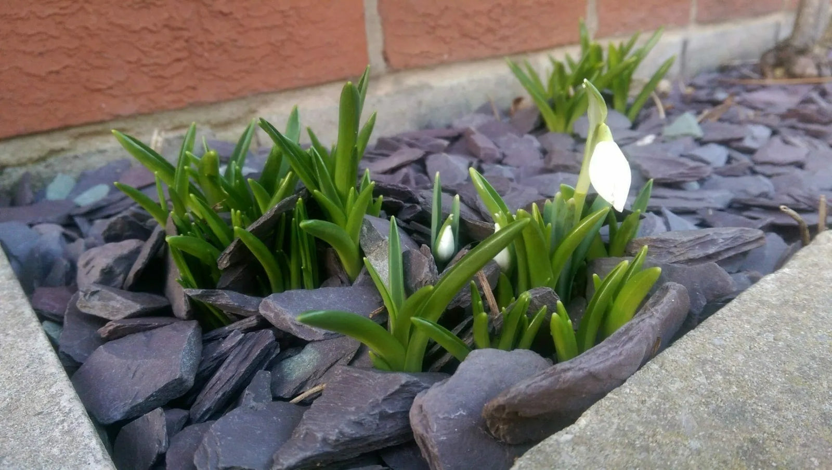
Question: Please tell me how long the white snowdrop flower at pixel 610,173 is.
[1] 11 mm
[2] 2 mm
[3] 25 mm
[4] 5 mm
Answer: 3

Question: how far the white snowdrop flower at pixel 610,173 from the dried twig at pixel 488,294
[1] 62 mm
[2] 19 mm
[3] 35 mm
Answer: 1

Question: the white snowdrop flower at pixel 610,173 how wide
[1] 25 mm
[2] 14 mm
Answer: 2

